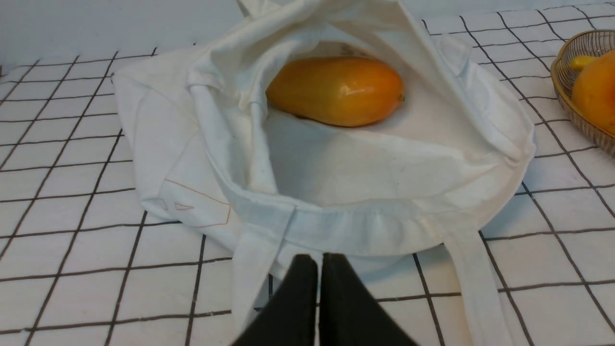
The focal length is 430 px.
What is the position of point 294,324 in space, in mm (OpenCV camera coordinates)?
(-3, 27, 80)

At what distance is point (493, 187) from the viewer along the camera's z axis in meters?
0.288

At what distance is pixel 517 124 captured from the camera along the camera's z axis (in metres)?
0.303

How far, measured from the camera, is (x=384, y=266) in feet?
0.830

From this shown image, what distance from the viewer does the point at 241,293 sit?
0.235 m

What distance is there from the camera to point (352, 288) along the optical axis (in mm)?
94

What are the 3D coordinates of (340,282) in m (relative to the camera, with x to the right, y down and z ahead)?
(0.007, 0.023, 0.097)

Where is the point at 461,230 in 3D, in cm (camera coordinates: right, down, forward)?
(9.0, 3.1, 25.6)

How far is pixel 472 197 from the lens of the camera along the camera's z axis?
28.3 cm

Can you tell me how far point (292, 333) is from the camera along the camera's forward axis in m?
0.077

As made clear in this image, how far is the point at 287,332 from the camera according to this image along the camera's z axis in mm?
77

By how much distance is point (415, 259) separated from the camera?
0.876 feet
